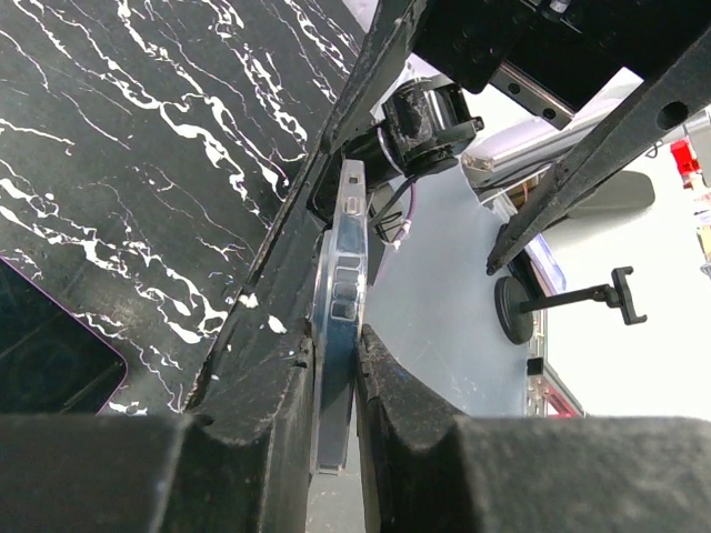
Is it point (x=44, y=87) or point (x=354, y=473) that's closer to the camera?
point (x=44, y=87)

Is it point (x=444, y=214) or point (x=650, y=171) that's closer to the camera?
point (x=444, y=214)

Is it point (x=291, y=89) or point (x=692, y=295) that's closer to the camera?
point (x=291, y=89)

